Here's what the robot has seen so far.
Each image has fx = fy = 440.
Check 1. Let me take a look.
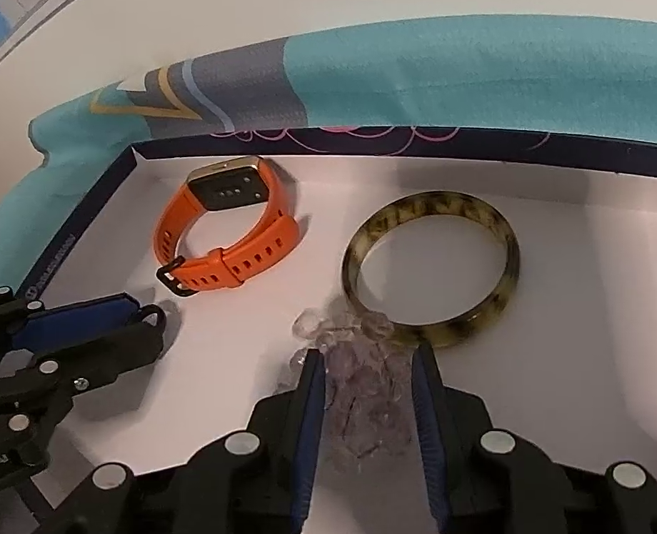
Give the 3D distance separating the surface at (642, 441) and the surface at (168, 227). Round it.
About 21 cm apart.

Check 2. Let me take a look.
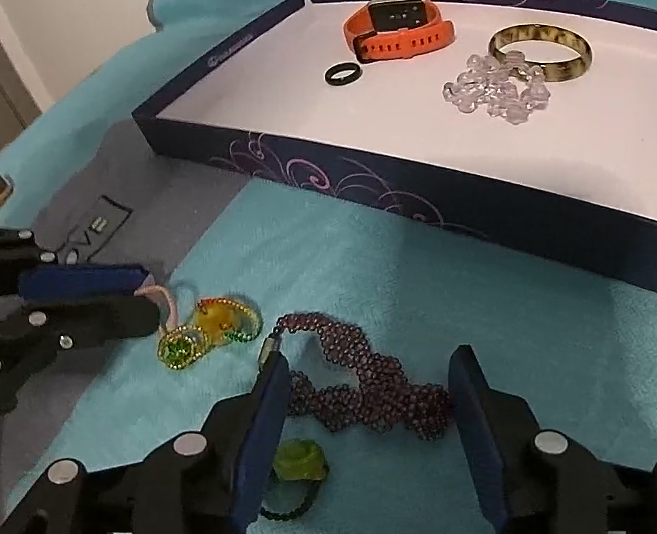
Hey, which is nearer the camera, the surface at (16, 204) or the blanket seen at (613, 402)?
The blanket seen at (613, 402) is closer to the camera.

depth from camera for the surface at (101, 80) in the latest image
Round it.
It's 43 cm away.

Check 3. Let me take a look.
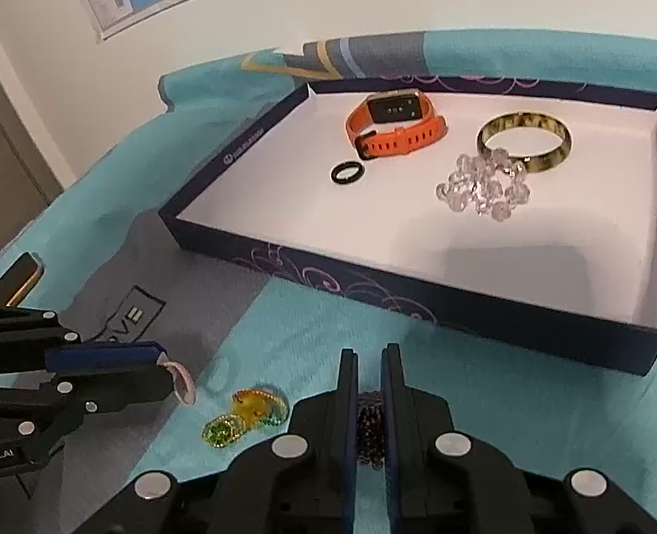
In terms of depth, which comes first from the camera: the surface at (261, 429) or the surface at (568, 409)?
It looks like the surface at (568, 409) is nearer.

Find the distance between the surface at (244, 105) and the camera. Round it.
47 cm from the camera.

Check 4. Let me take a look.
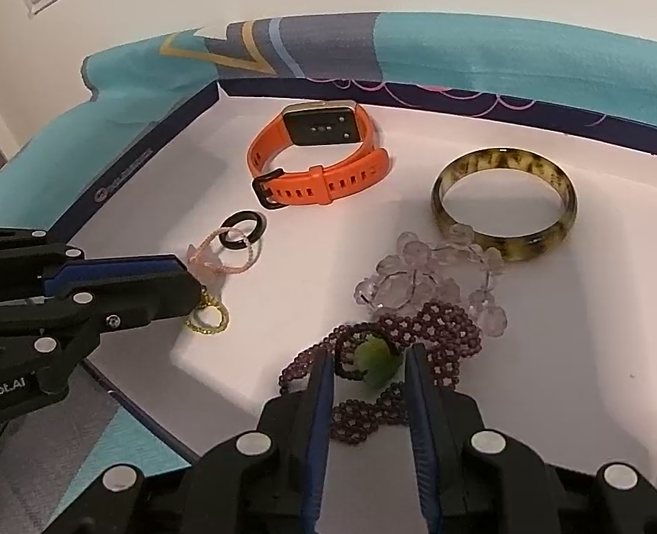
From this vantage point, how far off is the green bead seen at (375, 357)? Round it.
Maybe 14 cm.

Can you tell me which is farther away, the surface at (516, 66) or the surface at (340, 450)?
Probably the surface at (516, 66).

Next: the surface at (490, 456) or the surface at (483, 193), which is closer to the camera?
The surface at (490, 456).

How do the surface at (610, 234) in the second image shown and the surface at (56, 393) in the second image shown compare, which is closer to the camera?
The surface at (610, 234) in the second image shown, by the look of it.

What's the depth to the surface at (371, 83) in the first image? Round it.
Roughly 22 cm.

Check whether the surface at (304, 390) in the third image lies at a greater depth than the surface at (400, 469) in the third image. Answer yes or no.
yes

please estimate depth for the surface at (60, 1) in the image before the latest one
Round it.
Looks like 64 cm.

